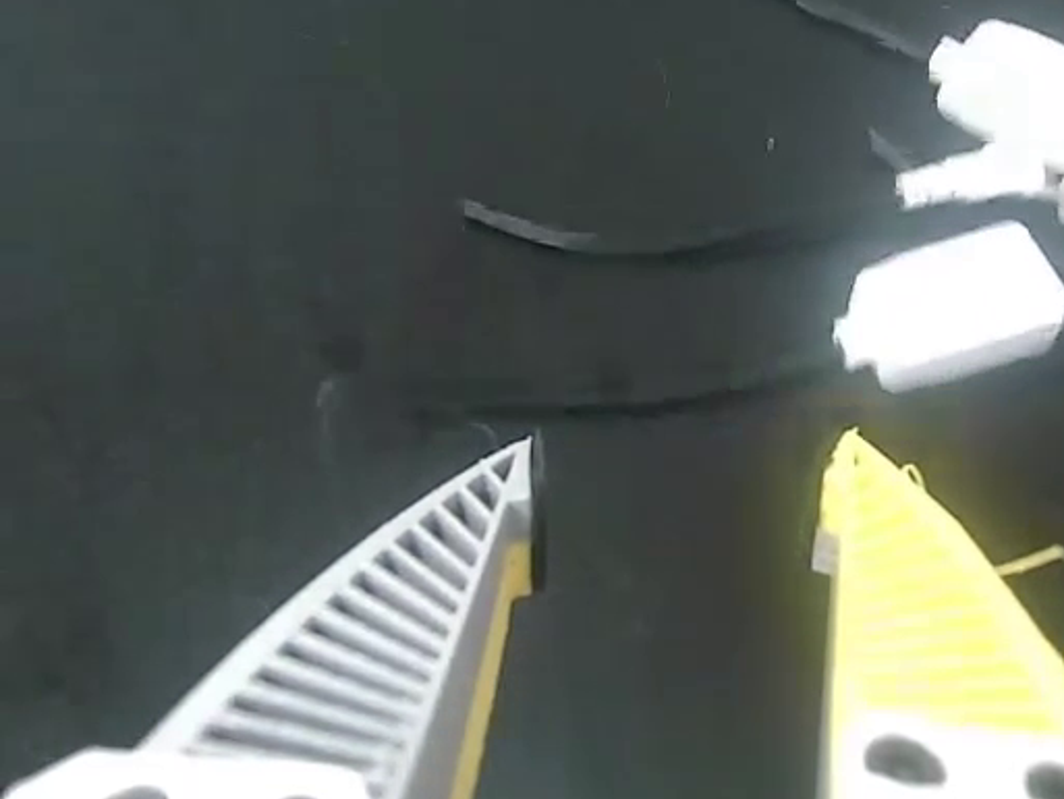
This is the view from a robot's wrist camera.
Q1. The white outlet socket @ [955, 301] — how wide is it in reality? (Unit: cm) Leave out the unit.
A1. 3.4

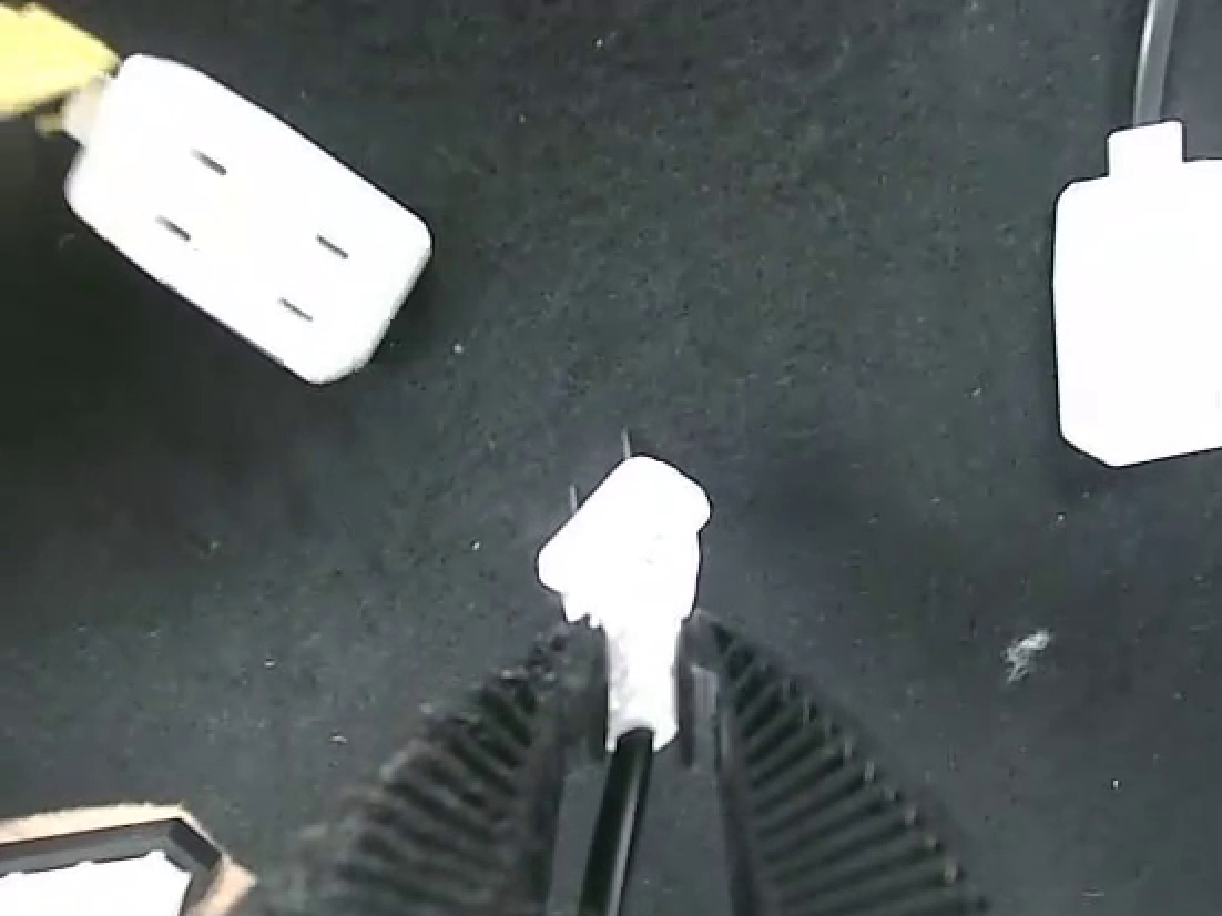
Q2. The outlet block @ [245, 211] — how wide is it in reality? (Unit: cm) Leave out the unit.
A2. 3.2

